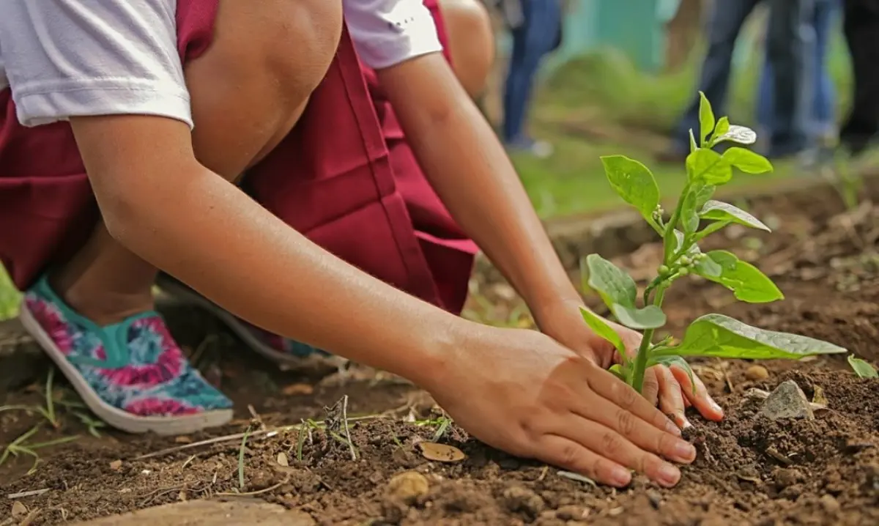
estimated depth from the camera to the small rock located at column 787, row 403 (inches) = 41.1
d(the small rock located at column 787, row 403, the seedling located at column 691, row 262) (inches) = 6.2
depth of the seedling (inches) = 37.7
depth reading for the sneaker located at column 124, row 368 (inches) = 52.1
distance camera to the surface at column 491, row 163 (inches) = 49.6
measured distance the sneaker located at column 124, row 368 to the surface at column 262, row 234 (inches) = 15.1
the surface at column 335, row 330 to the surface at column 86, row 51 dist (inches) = 10.3
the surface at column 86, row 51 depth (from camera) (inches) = 39.8
